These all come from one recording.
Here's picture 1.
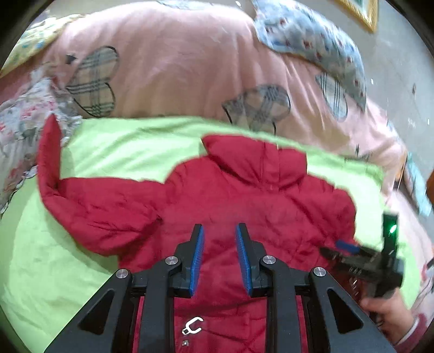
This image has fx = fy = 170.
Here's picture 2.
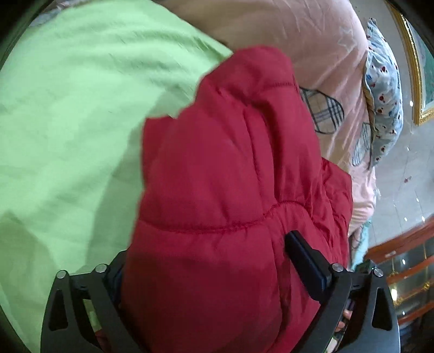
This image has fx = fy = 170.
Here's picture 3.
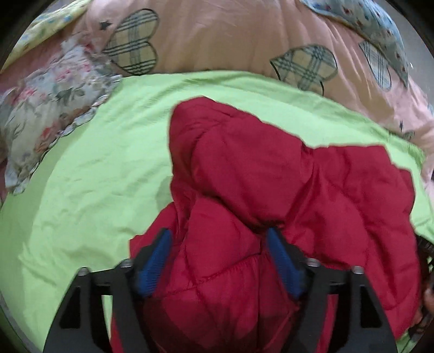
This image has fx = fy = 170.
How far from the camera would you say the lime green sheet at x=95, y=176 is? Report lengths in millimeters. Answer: 256
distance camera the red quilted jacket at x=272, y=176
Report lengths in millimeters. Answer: 127
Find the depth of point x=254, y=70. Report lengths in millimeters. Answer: 408
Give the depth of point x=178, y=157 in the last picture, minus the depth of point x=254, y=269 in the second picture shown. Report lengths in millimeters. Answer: 66
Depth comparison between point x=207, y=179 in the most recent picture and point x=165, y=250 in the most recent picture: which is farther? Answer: point x=207, y=179 in the most recent picture
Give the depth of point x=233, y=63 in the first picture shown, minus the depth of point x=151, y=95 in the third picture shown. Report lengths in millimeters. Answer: -60
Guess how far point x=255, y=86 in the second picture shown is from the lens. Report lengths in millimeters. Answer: 124
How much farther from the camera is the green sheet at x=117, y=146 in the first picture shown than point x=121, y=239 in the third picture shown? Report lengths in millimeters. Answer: 130
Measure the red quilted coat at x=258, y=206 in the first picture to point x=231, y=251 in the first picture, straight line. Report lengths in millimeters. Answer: 76
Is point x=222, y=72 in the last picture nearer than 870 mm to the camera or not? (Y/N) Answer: Y.
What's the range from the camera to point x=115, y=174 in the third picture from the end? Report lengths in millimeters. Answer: 306
